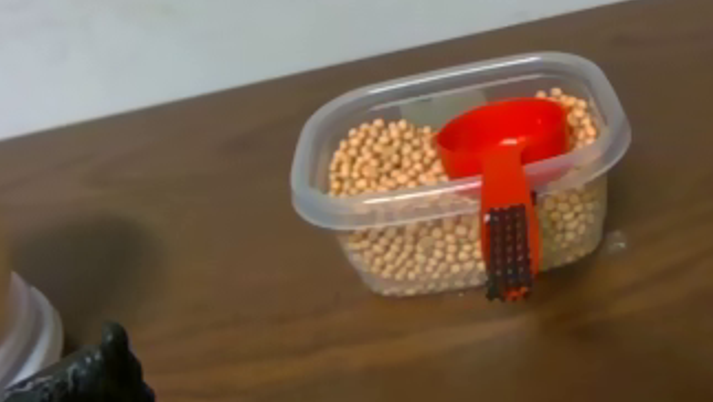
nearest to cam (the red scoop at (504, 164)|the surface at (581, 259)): the red scoop at (504, 164)
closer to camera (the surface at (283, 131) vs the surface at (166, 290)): the surface at (166, 290)
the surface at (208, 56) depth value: 62 cm
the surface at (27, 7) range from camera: 60 cm
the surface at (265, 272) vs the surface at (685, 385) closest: the surface at (685, 385)
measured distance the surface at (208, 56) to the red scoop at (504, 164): 39 cm
